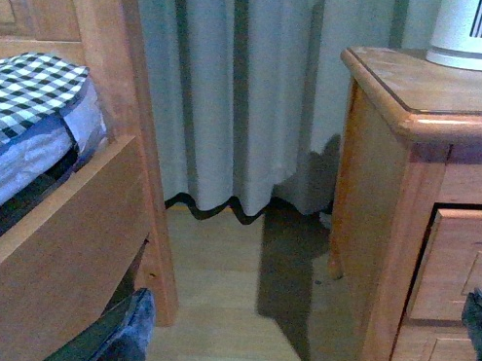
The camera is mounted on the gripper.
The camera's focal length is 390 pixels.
[request] What left-right shift would put the TCP in line with the nightstand at pixel (399, 91)? I need it in centimeters.
[reply] right: 12.0
[request] how far is the nightstand at pixel (399, 91) in front of gripper along the direction its pointing
I need it in centimeters.
[reply] 32.7
